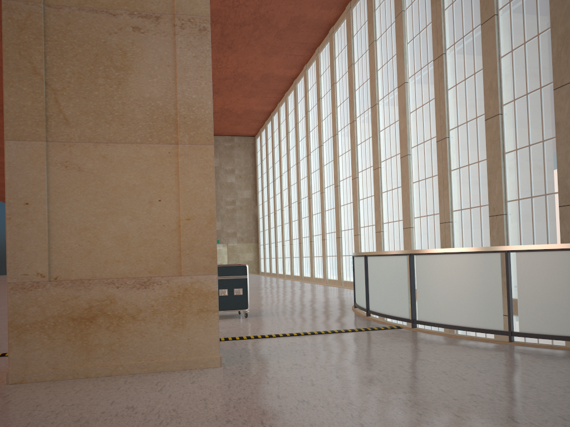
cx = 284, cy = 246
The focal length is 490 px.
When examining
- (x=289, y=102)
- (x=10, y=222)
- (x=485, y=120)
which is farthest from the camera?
(x=289, y=102)

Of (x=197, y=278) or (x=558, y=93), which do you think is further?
(x=558, y=93)

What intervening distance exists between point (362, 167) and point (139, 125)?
23032mm

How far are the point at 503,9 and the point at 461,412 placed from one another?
1643 cm

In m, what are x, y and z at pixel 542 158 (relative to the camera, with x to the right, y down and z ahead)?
(8.06, -2.74, 15.42)

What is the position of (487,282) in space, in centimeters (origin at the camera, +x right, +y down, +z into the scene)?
(382, 69, 930)

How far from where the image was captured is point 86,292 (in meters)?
7.34

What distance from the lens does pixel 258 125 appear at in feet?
189

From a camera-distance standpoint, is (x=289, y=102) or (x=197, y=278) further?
(x=289, y=102)

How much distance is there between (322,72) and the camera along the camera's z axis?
36327mm

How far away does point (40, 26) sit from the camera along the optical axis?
731cm

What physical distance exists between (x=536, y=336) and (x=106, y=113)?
806 centimetres

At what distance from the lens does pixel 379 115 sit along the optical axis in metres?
26.9

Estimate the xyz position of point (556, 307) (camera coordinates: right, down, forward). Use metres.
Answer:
(4.64, 1.05, 8.40)

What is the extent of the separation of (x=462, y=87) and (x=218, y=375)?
16727 mm

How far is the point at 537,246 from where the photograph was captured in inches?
337

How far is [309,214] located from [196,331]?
32.8 metres

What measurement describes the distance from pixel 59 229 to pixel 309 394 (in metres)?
4.37

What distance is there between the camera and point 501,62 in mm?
17130

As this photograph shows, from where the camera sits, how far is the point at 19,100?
23.7 feet

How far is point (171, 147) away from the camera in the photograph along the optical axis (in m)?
7.73

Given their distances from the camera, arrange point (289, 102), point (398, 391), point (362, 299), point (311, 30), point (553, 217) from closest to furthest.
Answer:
point (398, 391), point (362, 299), point (553, 217), point (311, 30), point (289, 102)
